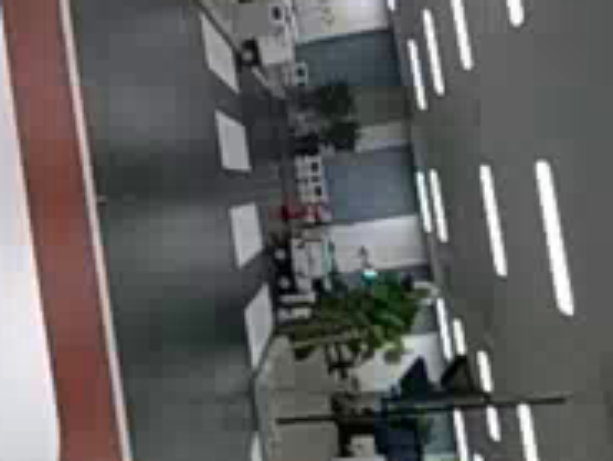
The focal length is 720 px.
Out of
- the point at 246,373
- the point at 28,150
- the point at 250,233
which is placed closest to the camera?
the point at 28,150

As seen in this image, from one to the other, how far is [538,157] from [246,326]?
2.97 m

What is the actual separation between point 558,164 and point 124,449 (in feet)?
14.05

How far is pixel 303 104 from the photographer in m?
12.29

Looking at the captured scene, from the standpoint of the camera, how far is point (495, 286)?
378.36 inches

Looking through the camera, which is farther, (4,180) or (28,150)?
(28,150)

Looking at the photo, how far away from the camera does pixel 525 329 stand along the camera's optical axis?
8281 mm

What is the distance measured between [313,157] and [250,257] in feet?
17.26

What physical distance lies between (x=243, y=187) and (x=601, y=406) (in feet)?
12.76

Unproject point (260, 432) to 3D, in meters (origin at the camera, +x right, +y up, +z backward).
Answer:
(-0.441, -1.770, -6.539)

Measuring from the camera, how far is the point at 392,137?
12.33 m

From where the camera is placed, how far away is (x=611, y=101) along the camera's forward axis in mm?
4696

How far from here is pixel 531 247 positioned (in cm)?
745.6

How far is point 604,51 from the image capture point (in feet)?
15.30

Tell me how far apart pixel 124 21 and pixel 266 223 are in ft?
18.30

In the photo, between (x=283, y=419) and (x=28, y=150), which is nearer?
(x=28, y=150)

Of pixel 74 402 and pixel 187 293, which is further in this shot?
pixel 187 293

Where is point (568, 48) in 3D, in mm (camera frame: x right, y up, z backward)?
(1800, 1289, -5289)

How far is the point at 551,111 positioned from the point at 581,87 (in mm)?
799

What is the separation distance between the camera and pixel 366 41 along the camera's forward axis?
39.235ft

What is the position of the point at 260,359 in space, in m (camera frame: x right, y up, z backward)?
(-0.484, -1.247, -7.170)

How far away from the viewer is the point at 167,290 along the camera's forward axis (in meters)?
4.19

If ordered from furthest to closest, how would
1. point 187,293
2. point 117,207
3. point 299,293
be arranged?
point 299,293, point 187,293, point 117,207
